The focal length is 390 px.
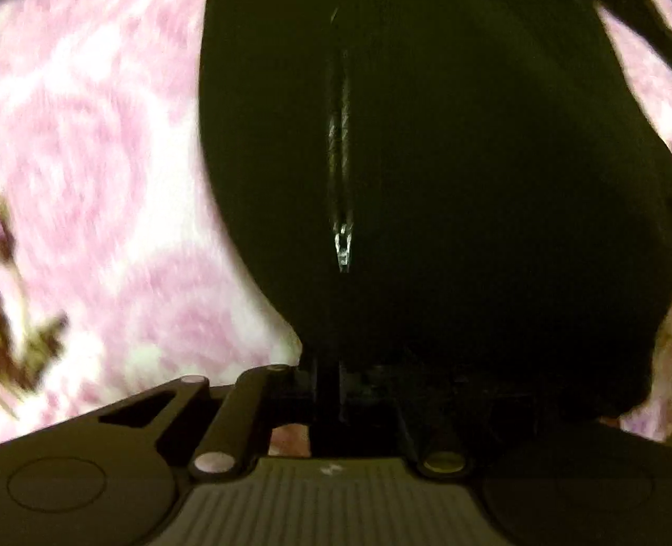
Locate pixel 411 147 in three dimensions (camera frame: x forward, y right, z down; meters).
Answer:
(0.141, 0.029, -0.047)

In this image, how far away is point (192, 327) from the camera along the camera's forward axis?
0.564 feet

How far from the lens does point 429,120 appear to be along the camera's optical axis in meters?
0.141

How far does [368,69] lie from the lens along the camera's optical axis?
14.0 centimetres

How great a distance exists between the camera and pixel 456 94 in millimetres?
141

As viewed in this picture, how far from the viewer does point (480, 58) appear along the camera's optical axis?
0.141 metres

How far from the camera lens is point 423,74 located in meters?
0.140

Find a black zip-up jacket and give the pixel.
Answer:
(444, 156)

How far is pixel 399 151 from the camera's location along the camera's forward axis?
0.141 m

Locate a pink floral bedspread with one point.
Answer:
(75,156)

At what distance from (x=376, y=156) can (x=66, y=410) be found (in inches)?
7.53

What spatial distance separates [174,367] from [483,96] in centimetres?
18.2

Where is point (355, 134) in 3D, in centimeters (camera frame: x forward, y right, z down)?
(14.1, 0.7, -5.2)

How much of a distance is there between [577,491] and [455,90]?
14.5cm

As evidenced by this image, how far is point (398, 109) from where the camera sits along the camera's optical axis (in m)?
0.140
